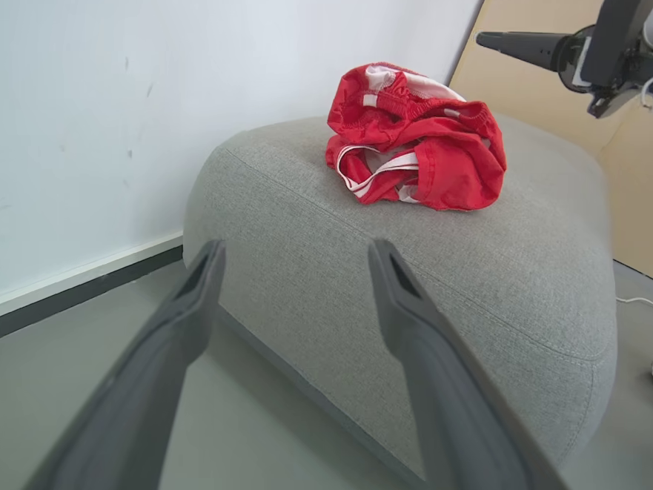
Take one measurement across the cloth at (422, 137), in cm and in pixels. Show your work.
Physical size ≈ 19.3 cm
Edge pixels: (333, 131), (502, 143)
Size in the image = sqrt((502 - 333)^2 + (143 - 131)^2) = 169 px
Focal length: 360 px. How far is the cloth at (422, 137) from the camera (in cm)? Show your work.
Depth = focal length * physical size / size in the image = 360 * 19.3 / 169 = 41.1 cm
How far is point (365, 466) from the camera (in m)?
0.499
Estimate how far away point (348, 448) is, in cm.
51.3
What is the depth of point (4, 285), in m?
0.481
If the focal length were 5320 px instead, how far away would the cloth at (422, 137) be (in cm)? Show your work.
Depth = focal length * physical size / size in the image = 5320 * 19.3 / 169 = 607.6 cm
